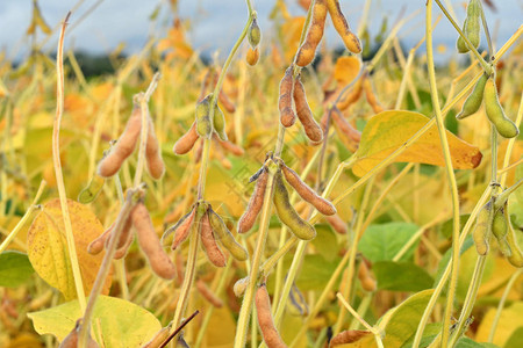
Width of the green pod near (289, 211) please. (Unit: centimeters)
1 centimeter
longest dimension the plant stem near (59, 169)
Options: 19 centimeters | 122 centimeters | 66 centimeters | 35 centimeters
19 centimeters
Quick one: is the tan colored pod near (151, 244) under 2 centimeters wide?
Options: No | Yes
Yes
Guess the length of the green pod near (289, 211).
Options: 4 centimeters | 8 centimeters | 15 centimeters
4 centimeters
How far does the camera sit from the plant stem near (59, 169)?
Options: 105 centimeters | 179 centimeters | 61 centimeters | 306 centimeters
61 centimeters
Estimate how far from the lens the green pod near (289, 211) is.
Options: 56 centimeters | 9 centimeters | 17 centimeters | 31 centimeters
56 centimeters
